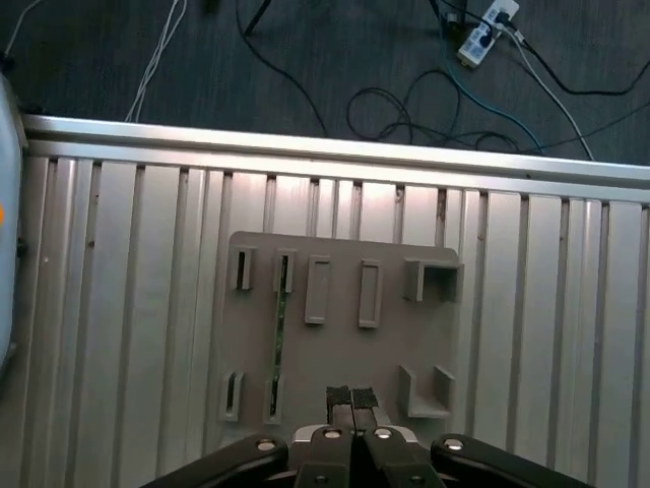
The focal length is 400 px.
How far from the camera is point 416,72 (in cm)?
122.2

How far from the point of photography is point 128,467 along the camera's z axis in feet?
1.166

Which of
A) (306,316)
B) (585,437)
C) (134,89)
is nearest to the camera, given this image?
(306,316)

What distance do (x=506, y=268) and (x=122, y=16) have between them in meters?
1.345

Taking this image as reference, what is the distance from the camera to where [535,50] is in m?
1.247

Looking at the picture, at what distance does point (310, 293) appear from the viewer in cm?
34.9

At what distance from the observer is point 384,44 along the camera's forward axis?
1220 millimetres

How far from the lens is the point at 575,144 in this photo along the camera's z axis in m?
1.245

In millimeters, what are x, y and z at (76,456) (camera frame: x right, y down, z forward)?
(-220, 184, 354)

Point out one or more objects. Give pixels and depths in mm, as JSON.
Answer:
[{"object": "power strip", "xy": [476, 29], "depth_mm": 1210}, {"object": "grey fixture plate", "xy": [336, 350], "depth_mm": 359}]

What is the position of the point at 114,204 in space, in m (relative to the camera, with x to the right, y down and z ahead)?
(-0.190, -0.041, 0.364)

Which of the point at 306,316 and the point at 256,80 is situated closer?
the point at 306,316

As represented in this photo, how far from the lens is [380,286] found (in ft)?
1.153

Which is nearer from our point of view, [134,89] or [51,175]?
[51,175]

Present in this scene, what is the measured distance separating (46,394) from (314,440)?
35.6 cm

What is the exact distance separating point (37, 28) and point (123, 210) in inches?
48.94

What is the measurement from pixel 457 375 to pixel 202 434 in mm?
238

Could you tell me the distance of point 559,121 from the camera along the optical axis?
124.4cm
